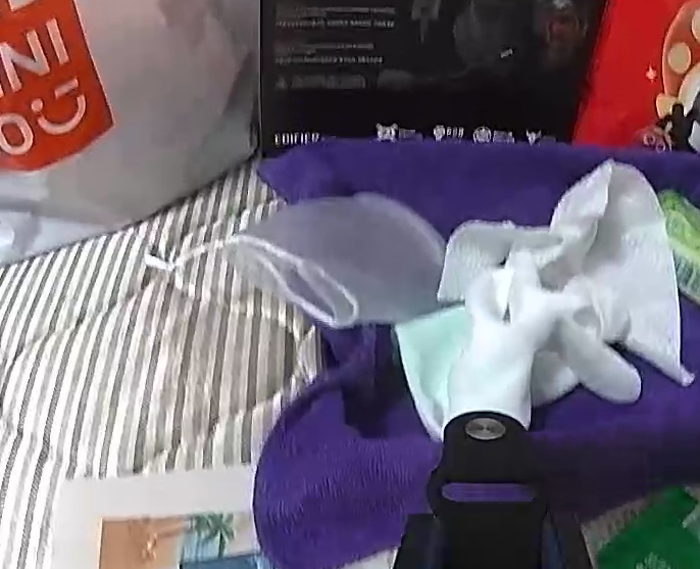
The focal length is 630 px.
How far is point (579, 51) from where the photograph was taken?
365mm

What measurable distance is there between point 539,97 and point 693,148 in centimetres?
11.8

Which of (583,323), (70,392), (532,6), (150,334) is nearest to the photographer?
(583,323)

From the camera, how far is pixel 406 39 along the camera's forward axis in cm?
36.1

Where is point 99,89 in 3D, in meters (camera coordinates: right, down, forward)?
(-0.127, -0.098, 0.283)

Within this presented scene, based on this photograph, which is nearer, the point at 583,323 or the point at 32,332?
the point at 583,323

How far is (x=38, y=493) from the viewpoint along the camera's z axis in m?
0.229

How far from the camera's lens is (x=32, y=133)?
0.909 feet

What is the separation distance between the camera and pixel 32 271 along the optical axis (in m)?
0.335

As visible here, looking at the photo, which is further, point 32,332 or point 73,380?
point 32,332

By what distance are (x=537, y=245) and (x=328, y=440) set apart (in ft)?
0.389

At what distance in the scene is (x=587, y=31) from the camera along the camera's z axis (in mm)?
356

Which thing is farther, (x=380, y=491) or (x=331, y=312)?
(x=331, y=312)

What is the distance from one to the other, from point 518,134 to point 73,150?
278mm

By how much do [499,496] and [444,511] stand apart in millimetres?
12

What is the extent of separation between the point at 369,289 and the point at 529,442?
13.4 cm

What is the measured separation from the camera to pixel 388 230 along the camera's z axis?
0.305 metres

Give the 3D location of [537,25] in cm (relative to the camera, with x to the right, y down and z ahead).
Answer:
(10.7, -16.5, 35.4)

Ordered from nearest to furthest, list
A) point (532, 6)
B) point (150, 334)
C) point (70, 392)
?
point (70, 392) < point (150, 334) < point (532, 6)

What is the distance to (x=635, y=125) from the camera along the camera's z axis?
15.05 inches

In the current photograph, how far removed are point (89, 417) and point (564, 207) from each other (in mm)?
234

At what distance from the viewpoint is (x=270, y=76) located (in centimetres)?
37.3

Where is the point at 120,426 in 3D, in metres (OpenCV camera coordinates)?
(-0.101, 0.057, 0.254)
